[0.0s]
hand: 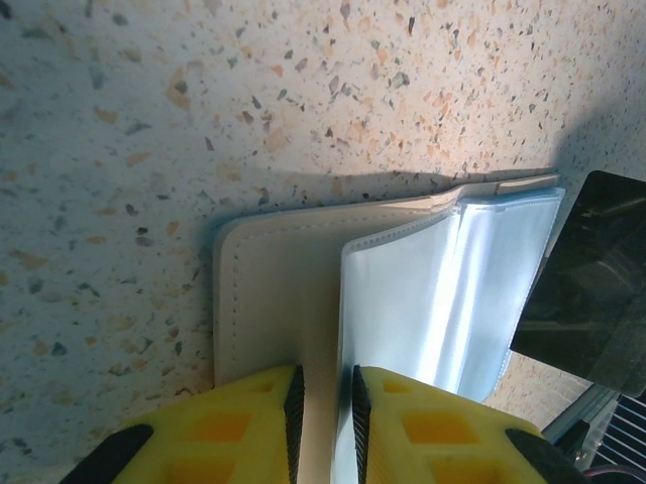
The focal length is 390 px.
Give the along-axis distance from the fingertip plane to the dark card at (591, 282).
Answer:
Around 2.7 inches
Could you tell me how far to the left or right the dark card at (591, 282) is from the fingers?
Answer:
Right: 4.2 inches
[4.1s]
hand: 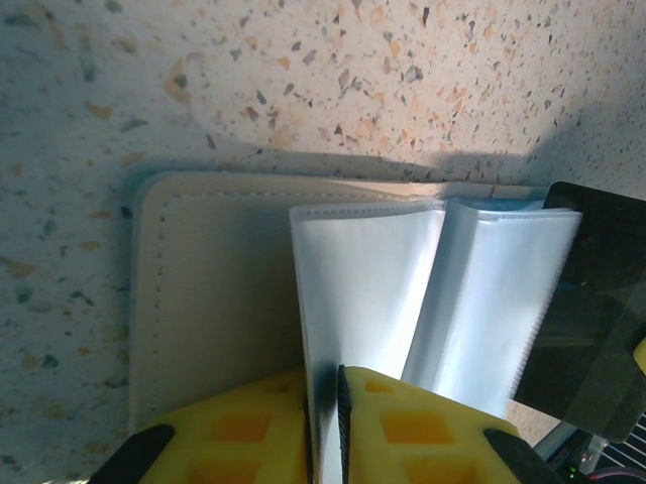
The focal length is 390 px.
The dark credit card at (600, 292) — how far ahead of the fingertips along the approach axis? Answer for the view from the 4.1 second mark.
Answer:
Around 1.6 inches
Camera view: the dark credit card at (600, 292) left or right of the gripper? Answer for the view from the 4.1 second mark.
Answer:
Right
